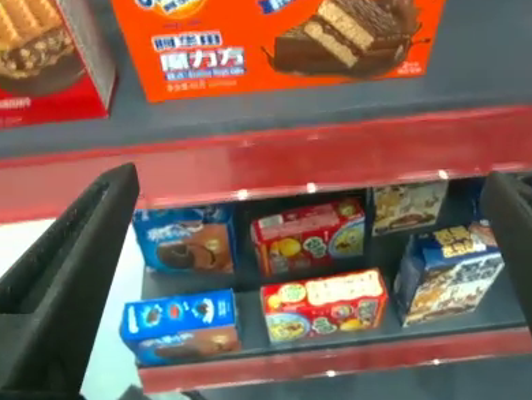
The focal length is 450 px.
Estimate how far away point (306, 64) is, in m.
0.287
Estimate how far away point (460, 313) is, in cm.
63.1
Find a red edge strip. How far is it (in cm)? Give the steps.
Position in the image: (454, 144)
Endpoints: (311, 127), (318, 191)
Span in pixels = √((318 - 311)² + (191 - 127)²) = 64 px
True span ≈ 4.5 cm
Depth = focal length · true span / span in pixels = 450 · 4.5 / 64 = 31.6 cm
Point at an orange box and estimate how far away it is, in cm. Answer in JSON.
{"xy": [236, 26], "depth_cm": 26.0}
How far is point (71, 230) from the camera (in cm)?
10.1
